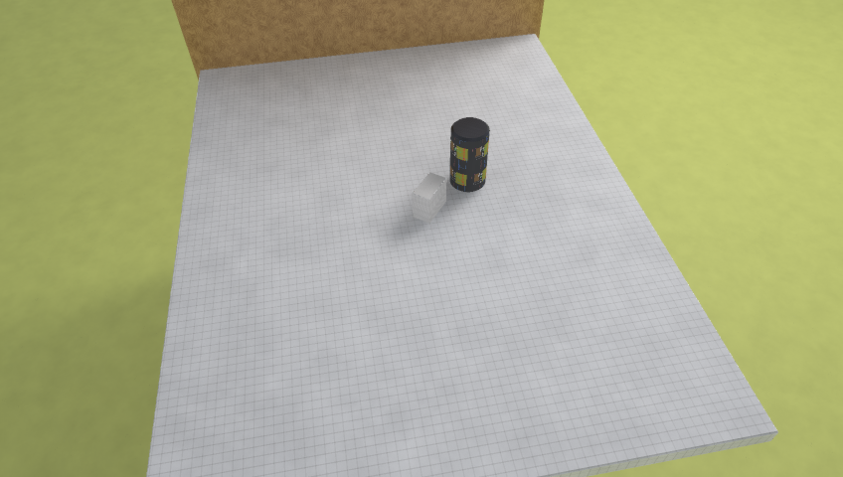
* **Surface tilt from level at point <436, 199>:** 89°
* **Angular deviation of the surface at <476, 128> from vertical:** 90°
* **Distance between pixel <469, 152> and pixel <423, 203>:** 4.6 inches
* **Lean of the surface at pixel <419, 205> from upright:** 0°
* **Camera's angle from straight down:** 42°
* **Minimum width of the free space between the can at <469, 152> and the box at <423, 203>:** 1.4 inches
